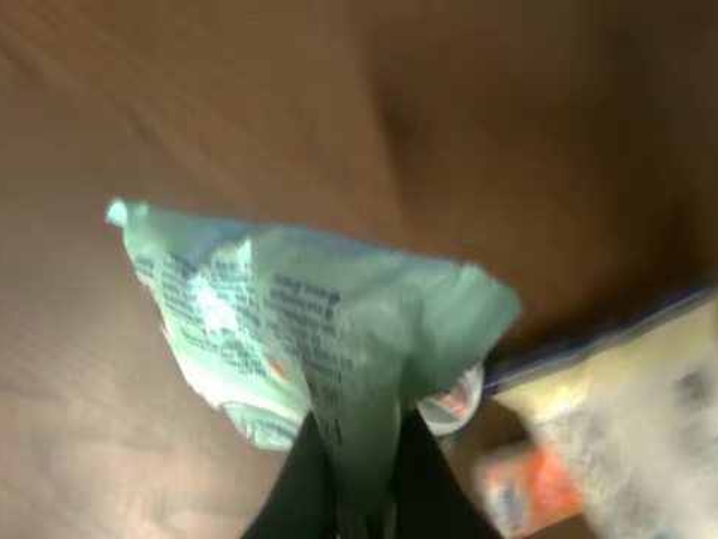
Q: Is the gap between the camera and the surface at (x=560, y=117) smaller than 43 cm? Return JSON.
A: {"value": true}
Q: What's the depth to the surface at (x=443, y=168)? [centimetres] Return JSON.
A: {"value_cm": 32.8}
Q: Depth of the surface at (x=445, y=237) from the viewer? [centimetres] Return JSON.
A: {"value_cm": 33.4}
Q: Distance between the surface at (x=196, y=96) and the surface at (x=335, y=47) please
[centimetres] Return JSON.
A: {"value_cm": 9.6}
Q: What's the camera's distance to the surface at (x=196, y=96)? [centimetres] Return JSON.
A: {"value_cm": 31.3}
